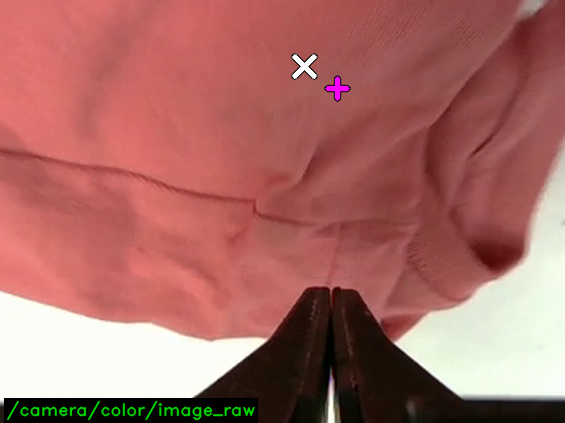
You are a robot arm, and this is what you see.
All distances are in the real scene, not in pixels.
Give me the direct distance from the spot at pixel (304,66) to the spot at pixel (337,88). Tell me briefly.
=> Roughly 1 centimetre in a straight line.
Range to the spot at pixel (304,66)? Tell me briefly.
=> Roughly 14 centimetres from the viewpoint.
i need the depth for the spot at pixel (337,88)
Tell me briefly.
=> Estimated at 14 centimetres.
